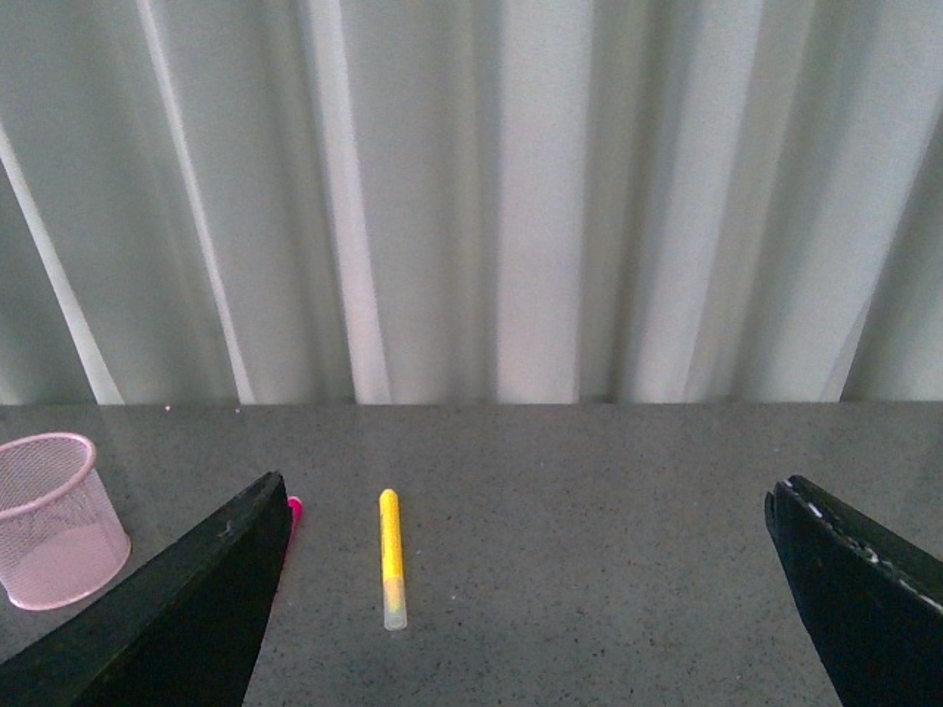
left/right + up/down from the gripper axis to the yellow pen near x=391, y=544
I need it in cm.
7.2 centimetres left; 28.6 centimetres down.
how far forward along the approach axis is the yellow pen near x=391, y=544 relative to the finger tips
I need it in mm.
250 millimetres.
